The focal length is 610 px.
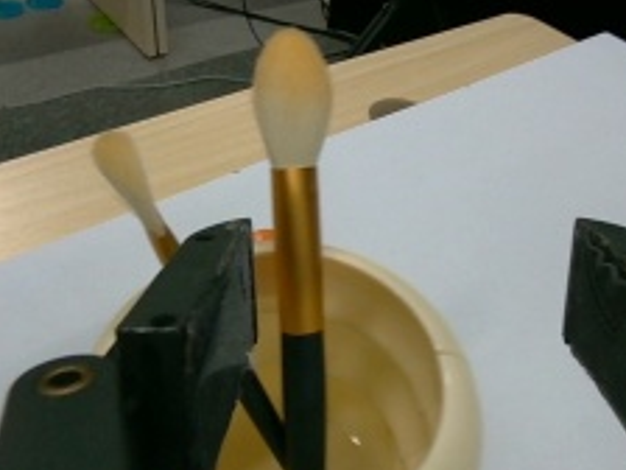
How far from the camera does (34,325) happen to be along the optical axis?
26.9 centimetres

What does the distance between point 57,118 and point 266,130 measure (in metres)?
1.36

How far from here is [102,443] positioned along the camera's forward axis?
0.192ft

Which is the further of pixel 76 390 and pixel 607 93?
pixel 607 93

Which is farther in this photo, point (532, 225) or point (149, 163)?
point (149, 163)

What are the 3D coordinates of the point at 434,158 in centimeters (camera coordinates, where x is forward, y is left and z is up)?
(37.8, -7.7, 4.9)

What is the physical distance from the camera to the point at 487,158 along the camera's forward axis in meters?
0.38

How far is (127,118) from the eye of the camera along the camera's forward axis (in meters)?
1.40

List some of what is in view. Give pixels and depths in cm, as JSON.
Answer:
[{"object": "taller brush", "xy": [292, 264], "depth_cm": 12.9}, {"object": "shorter brush", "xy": [129, 188], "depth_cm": 14.2}]

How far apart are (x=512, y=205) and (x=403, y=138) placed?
8.4cm

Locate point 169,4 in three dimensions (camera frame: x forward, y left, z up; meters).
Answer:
(1.795, 0.419, 0.678)

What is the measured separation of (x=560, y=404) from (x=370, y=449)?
0.324ft

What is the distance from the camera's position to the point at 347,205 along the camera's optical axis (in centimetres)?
34.0

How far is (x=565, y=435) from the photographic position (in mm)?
250

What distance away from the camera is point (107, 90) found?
1.47 metres

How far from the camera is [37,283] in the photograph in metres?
0.28

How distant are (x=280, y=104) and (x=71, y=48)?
161.0cm

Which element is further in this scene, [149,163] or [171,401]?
[149,163]
